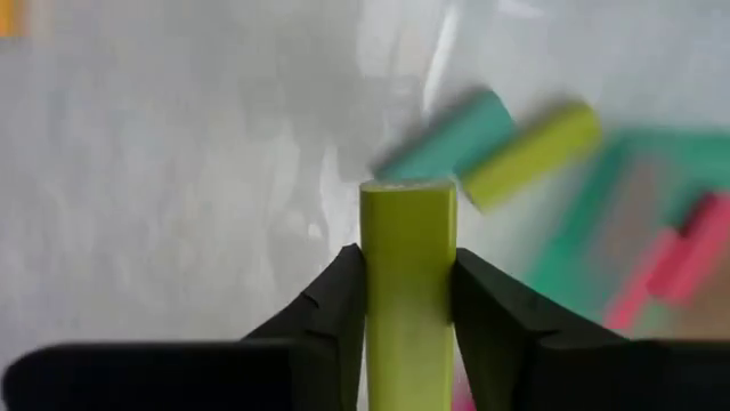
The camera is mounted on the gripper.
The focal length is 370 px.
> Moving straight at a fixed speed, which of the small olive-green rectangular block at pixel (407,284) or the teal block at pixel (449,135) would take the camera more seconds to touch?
the teal block
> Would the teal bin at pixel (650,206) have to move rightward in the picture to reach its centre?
no
